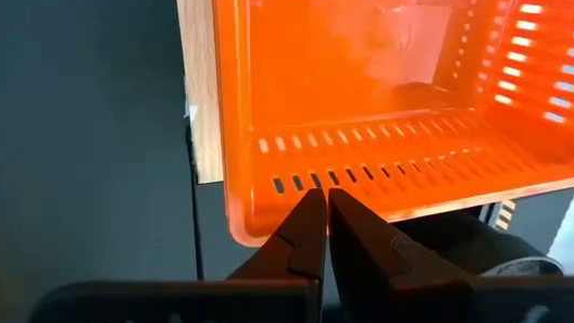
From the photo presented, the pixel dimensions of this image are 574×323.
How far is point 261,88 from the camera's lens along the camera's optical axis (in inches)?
7.08

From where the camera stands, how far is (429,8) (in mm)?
183

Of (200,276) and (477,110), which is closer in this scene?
(477,110)

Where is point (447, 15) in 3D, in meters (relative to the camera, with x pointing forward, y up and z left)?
(0.186, 0.080, -0.088)

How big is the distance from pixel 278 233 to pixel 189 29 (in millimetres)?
97

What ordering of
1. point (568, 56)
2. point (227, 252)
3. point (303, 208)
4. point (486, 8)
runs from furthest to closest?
point (227, 252) > point (486, 8) > point (568, 56) > point (303, 208)

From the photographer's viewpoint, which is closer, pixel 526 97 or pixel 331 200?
pixel 331 200

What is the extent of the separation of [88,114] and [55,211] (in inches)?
2.40

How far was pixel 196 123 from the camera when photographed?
157 millimetres

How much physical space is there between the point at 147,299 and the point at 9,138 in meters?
0.187

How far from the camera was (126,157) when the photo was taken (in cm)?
19.6

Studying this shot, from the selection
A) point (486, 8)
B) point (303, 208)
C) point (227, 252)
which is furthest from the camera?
point (227, 252)

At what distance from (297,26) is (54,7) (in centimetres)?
10.8

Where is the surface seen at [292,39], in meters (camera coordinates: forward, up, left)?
(0.173, 0.060, -0.003)

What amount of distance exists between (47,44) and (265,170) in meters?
0.114

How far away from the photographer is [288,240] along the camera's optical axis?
7.2 cm

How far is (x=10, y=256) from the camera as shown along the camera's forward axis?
0.669ft

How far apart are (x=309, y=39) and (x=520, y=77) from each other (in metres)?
0.117

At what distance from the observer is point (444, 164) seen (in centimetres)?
16.5

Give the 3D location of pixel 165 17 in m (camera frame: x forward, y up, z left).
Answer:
(0.169, 0.069, 0.058)

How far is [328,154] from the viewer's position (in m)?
0.169

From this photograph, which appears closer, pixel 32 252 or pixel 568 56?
pixel 568 56

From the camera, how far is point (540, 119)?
17.5cm
